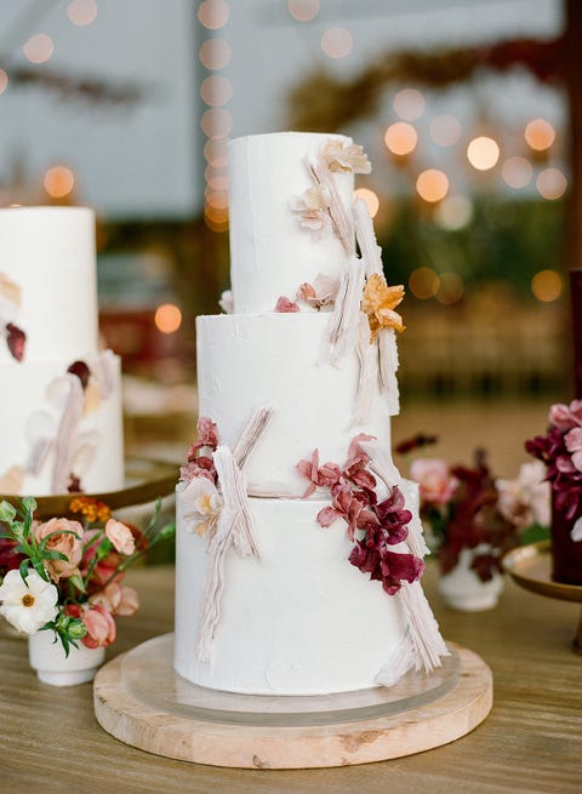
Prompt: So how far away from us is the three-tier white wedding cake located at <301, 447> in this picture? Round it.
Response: Around 5 ft.

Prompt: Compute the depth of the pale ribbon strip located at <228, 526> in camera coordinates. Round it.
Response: Around 5 ft.

